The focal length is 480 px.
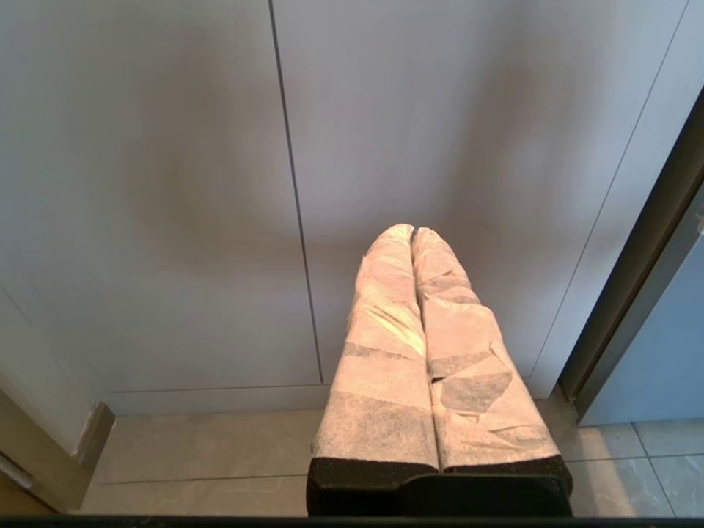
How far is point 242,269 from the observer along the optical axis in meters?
0.790

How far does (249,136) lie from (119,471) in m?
0.808

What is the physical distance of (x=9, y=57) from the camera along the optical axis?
0.540 meters

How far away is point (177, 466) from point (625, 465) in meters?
0.960

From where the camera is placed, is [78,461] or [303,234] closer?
[303,234]

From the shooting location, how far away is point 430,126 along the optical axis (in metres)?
0.620

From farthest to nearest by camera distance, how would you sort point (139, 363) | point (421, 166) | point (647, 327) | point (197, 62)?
point (139, 363)
point (647, 327)
point (421, 166)
point (197, 62)

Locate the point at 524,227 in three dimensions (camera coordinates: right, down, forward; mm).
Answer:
(265, -57, 745)

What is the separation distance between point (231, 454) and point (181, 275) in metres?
0.471

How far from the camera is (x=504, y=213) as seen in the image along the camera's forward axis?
72.5 centimetres

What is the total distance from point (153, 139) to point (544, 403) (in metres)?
0.978

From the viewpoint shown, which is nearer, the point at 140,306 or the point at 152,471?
the point at 140,306

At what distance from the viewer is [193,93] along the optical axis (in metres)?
0.579

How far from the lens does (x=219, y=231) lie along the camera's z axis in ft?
2.390

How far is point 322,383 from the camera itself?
103.9 cm

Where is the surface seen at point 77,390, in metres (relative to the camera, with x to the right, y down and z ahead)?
(-0.548, 0.251, 0.974)

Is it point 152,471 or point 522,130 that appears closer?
point 522,130

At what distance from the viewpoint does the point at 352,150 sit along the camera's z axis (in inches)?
25.29

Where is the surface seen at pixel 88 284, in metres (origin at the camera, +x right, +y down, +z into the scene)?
(-0.427, 0.033, 0.792)

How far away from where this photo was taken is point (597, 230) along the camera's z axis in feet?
2.477

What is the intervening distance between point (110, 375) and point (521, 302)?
81.2 cm

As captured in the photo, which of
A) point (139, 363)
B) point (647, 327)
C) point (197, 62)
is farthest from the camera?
point (139, 363)

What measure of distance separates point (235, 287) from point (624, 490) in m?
0.893
